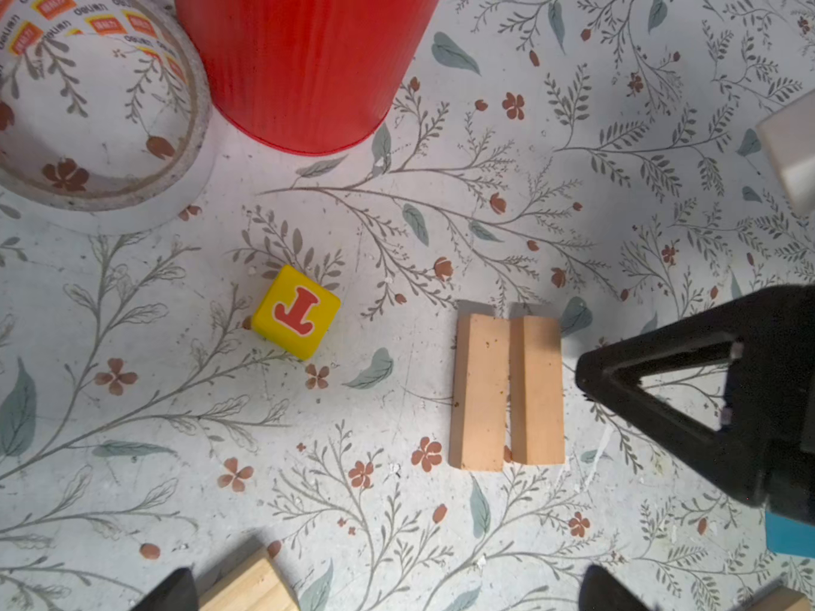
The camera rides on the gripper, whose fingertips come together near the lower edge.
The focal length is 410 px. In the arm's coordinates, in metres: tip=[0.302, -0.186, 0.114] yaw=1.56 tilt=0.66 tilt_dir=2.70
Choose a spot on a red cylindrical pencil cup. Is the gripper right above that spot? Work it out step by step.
Red cylindrical pencil cup: pixel (305, 63)
Where the gripper would land: (315, 503)
Gap right in the image ≈ -0.017 m
Gap up in the image ≈ 0.158 m
Image right, in the arm's axes = (cos(yaw), sin(yaw)) = (cos(1.56), sin(1.56)) = (0.011, 1.000)
Image up, in the arm's axes = (-sin(yaw), cos(yaw)) = (-1.000, 0.011)
Move = gap right × image right + gap up × image up = -0.017 × (0.011, 1.000) + 0.158 × (-1.000, 0.011) = (-0.158, -0.015) m
Target = tip + move = (0.302, -0.186) + (-0.158, -0.015) = (0.144, -0.201) m
Length of the move = √((-0.158)² + (-0.015)²) = 0.159 m
Lined up (within 0.02 m)? 0.159 ≥ 0.02, so no
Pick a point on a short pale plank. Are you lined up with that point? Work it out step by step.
Short pale plank: pixel (249, 607)
Where the gripper would land: (315, 503)
Gap right in the image ≈ -0.029 m
Gap up in the image ≈ -0.034 m
Image right, in the arm's axes = (cos(yaw), sin(yaw)) = (cos(1.56), sin(1.56)) = (0.011, 1.000)
Image up, in the arm's axes = (-sin(yaw), cos(yaw)) = (-1.000, 0.011)
Move = gap right × image right + gap up × image up = -0.029 × (0.011, 1.000) + (-0.034) × (-1.000, 0.011) = (0.034, -0.029) m
Target = tip + move = (0.302, -0.186) + (0.034, -0.029) = (0.336, -0.215) m
Length of the move = √(0.034² + (-0.029)²) = 0.045 m
Lined up (within 0.02 m)? 0.045 ≥ 0.02, so no
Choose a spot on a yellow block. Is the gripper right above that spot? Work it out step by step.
Yellow block: pixel (297, 310)
Where the gripper would land: (315, 503)
Gap right in the image ≈ -0.014 m
Gap up in the image ≈ 0.081 m
Image right, in the arm's axes = (cos(yaw), sin(yaw)) = (cos(1.56), sin(1.56)) = (0.011, 1.000)
Image up, in the arm's axes = (-sin(yaw), cos(yaw)) = (-1.000, 0.011)
Move = gap right × image right + gap up × image up = -0.014 × (0.011, 1.000) + 0.081 × (-1.000, 0.011) = (-0.081, -0.013) m
Target = tip + move = (0.302, -0.186) + (-0.081, -0.013) = (0.221, -0.199) m
Length of the move = √((-0.081)² + (-0.013)²) = 0.082 m
Lined up (within 0.02 m)? 0.082 ≥ 0.02, so no
